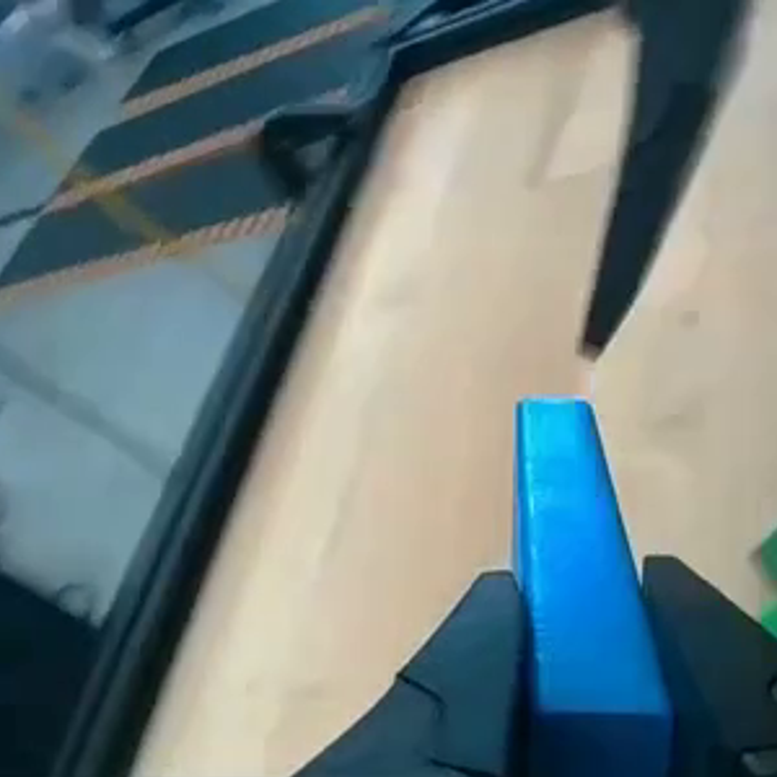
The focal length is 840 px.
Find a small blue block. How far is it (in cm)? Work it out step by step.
Position in the image: (602, 716)
Edges: (531, 661), (653, 658)
Size in the image = sqrt((653 - 531)^2 + (661 - 658)^2) = 122 px
Actual size ≈ 1.2 cm
Distance from the camera = focal length * actual size / size in the image = 840 * 1.2 / 122 = 8.3 cm
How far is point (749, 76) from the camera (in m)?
0.396
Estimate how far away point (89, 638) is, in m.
1.587
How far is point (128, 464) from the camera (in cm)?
204.5
